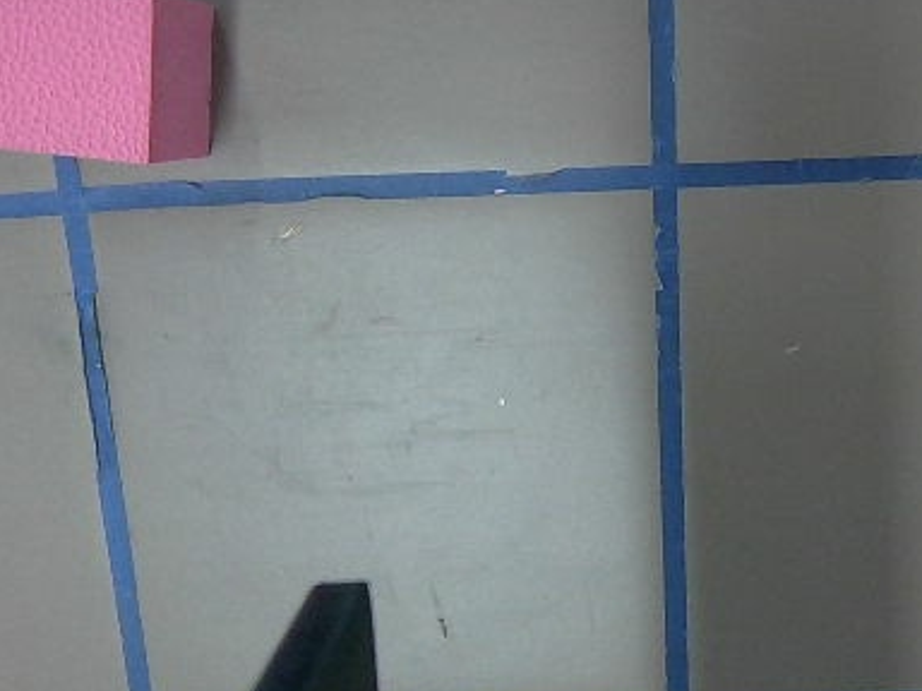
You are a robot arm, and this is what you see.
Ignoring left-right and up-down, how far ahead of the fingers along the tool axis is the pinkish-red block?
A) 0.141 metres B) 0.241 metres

B

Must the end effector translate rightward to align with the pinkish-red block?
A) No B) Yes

A

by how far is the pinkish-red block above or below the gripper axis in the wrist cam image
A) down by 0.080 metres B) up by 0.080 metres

B

